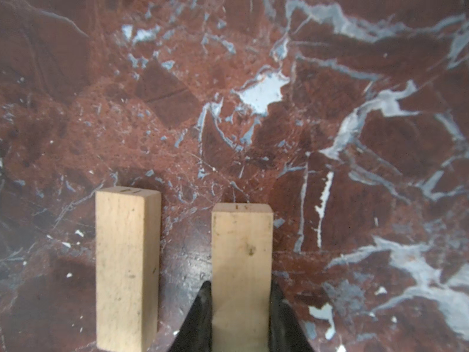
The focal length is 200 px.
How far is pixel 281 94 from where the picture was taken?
8.8 cm

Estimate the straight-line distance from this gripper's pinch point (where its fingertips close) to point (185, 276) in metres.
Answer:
0.027

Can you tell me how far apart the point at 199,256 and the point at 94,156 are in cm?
7.4

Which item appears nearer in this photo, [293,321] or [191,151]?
[293,321]

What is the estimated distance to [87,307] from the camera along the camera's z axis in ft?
0.380

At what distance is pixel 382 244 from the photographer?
0.086 meters

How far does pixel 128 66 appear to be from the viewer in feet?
0.322

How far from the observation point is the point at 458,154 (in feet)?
0.258

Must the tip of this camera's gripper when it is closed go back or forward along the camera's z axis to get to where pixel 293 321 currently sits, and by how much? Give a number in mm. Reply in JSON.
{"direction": "back", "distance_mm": 26}

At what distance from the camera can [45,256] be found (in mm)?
117

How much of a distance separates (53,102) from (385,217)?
17.2 cm

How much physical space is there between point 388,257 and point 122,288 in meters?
0.122

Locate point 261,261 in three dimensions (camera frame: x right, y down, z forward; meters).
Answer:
(0.011, 0.032, 0.080)

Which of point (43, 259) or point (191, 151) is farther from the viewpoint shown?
point (43, 259)

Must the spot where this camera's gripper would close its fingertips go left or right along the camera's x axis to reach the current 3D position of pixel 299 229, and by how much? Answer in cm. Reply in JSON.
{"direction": "right", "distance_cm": 3.0}

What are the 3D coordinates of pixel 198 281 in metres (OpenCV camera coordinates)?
(-0.019, 0.051, 0.102)

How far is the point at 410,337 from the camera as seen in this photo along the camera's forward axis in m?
0.088

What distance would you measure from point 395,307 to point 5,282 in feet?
0.715

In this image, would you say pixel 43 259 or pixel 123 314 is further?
pixel 43 259

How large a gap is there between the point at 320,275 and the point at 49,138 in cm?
15.5

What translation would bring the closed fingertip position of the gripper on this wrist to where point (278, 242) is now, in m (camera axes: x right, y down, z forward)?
(0.020, -0.021, 0.000)

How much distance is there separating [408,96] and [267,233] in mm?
77

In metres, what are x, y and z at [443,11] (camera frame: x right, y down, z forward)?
(0.080, -0.059, 0.075)

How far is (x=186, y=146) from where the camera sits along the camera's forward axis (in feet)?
0.318

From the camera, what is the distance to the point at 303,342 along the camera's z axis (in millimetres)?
60

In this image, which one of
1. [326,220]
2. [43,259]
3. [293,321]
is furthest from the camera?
[43,259]

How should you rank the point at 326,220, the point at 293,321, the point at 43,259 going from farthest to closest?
the point at 43,259 → the point at 326,220 → the point at 293,321
